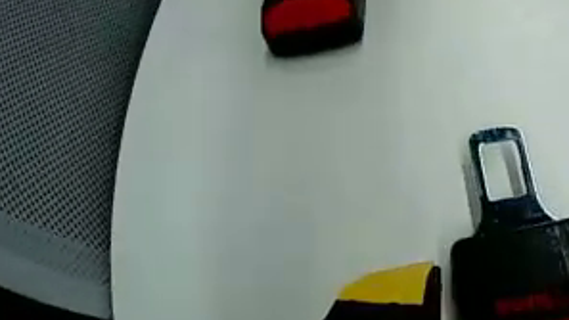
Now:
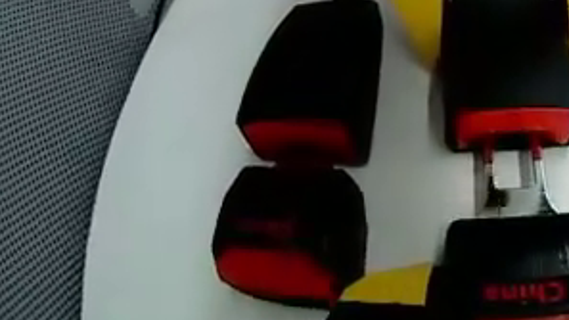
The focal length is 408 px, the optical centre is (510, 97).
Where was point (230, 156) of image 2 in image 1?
out of view
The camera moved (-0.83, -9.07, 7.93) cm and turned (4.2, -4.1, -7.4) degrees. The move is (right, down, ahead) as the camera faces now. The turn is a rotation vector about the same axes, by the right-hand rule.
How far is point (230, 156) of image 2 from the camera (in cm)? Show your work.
In image 1: out of view, so can't triangulate
Depth by eye ≈ 14.8 cm
